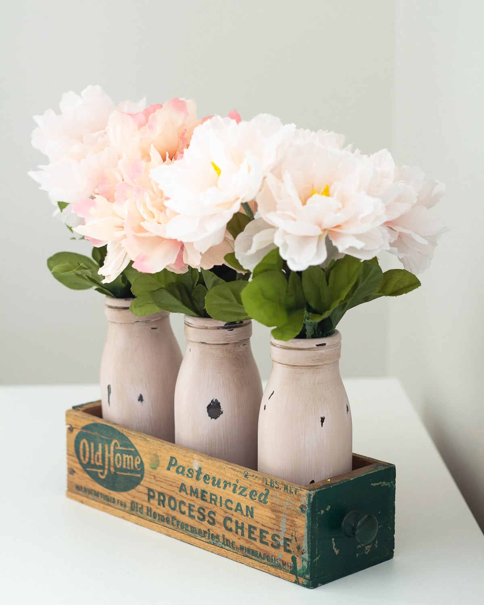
is the distressed milk bottle at (218, 391) over 4.9 inches wide
True or false?

False

Estimate the actual length of the wooden crate at (233, 503). Measure in inches.

At its longest, the wooden crate at (233, 503) measures roughly 10.6 inches.

need width of the pale pink peony at (141, 197)
Measure in inches.

The real-world width of the pale pink peony at (141, 197) is close to 5.1 inches.

Find the depth of the distressed milk bottle at (218, 391). Measure in inches.

The camera is separated from the distressed milk bottle at (218, 391) by 36.4 inches.

How far back from the lens is the wooden crate at (233, 503) (inches)?

The camera is separated from the wooden crate at (233, 503) by 34.8 inches.

